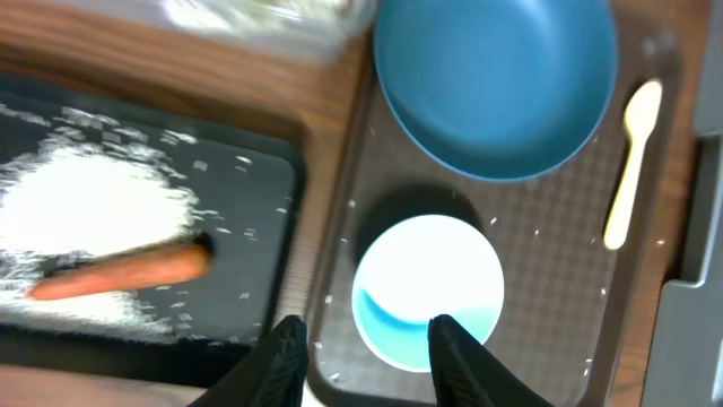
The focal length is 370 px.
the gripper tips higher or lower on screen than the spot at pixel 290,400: higher
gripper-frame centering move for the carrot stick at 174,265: 14 centimetres to the left and 9 centimetres down
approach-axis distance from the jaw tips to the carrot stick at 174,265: 15 centimetres
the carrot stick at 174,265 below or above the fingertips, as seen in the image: above
